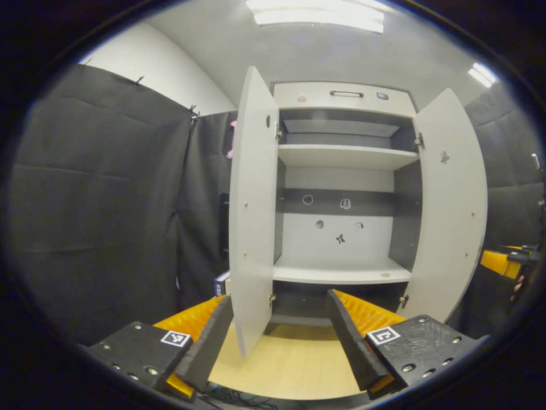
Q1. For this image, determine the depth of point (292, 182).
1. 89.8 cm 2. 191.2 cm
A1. 1

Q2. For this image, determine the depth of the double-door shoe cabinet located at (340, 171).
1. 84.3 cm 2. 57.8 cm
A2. 1

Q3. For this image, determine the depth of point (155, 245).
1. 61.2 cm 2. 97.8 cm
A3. 2

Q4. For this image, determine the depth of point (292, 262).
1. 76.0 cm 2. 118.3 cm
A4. 1

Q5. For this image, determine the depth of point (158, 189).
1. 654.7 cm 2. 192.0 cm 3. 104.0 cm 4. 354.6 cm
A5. 3

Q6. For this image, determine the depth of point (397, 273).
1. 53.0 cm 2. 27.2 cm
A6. 1

